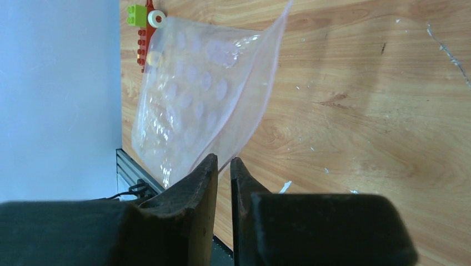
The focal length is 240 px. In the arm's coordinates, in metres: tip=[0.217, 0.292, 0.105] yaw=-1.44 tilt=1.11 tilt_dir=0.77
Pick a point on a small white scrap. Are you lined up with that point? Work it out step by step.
Small white scrap: pixel (288, 183)
Where the gripper would land, going straight down: (307, 147)
Offset right in the picture ≈ -0.021 m
Offset up in the picture ≈ -0.037 m
Picture right, in the arm's axes = (cos(yaw), sin(yaw)) = (cos(-1.44), sin(-1.44)) = (0.130, -0.991)
Picture up, in the arm's axes = (-sin(yaw), cos(yaw)) = (0.991, 0.130)
Move = offset right × picture right + offset up × picture up = -0.021 × (0.130, -0.991) + (-0.037) × (0.991, 0.130) = (-0.039, 0.016) m
Target = tip + move = (0.217, 0.292) + (-0.039, 0.016) = (0.178, 0.308) m
Distance to move = √((-0.039)² + 0.016²) = 0.042 m
Lined up (within 0.02 m)? 0.042 ≥ 0.02, so no
